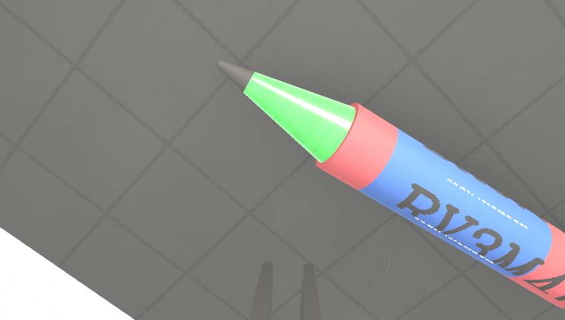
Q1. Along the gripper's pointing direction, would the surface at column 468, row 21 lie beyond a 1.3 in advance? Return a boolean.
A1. False

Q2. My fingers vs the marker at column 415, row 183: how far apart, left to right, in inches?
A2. Just about 1.1 in to the right.

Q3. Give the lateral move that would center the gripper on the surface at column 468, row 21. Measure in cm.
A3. My estimate is 4.1 cm to the right.

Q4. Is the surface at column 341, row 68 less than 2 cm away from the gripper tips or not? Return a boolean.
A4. False

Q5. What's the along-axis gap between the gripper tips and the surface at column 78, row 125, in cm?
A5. 1.6 cm more.

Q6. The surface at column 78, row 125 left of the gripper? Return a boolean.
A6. True

